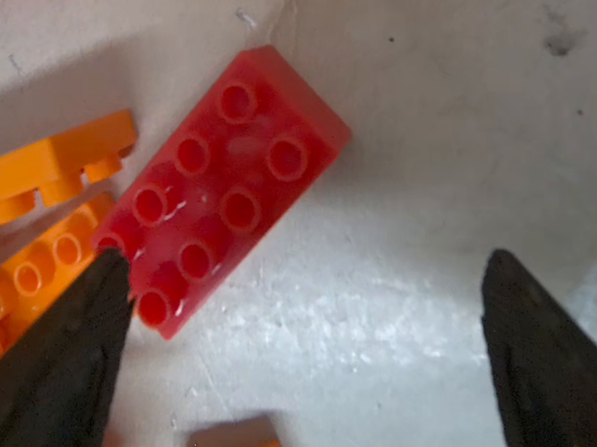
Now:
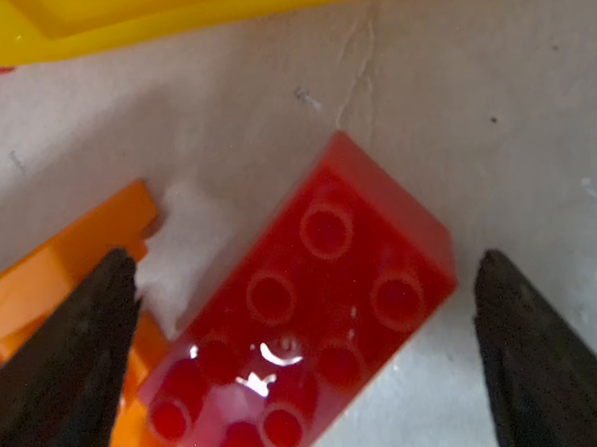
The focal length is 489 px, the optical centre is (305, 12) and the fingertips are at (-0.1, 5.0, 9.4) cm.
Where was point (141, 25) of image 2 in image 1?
out of view
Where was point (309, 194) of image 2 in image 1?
[226, 75]
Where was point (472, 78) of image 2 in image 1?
[376, 5]
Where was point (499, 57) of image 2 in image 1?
out of view
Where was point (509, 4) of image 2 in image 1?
out of view
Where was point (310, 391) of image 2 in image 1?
[218, 232]
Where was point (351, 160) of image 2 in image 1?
[268, 59]
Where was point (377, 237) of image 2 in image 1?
[274, 109]
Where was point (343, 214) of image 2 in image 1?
[248, 88]
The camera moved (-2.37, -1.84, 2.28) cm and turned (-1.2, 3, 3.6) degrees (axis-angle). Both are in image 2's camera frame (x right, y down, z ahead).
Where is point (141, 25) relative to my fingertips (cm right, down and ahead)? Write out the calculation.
Same point in image 1: out of view, so can't triangulate
Depth ≈ 8.0 cm
Right of the camera = (x − centre x) × depth ÷ focal length = (141 − 305) × 8.0 ÷ 489 = -2.7 cm
Down from the camera = (y − centre y) × depth ÷ focal length = (25 − 12) × 8.0 ÷ 489 = 0.2 cm
From the fingertips = (right, down, depth) − fingertips = (-2.7, 0.2, 8.0) − (-0.1, 5.0, 9.4) = (-2.6, -4.8, -1.4) cm
Between the fingers? no
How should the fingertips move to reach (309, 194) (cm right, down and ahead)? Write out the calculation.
Same point in image 1: (226, 75)
Lens distortion: small
Corrected for the turn = (226, 75) rotated by (1.2, -3, -3.6) degrees = (204, 71)
Disparity in y = 71 − 194 = -123 px
Pixels from centre = 71 − 12 = 59 px
Depth = (focal length × move down − pixels from centre × move ahead) ÷ disparity = (489 × (-1.84) − 59 × 2.28) ÷ (-123) = (-899.76 − 134.52) ÷ (-123) = -1034.28 ÷ (-123) = 8.4 cm
Right of the camera ≈ 0.1 cm
Down from the camera ≈ 2.9 cm
From the fingertips = (right, down, depth) − fingertips = (0.1, 2.9, 8.4) − (-0.1, 5.0, 9.4) = (0.2, -2.1, -1.0) cm
Between the fingers? no
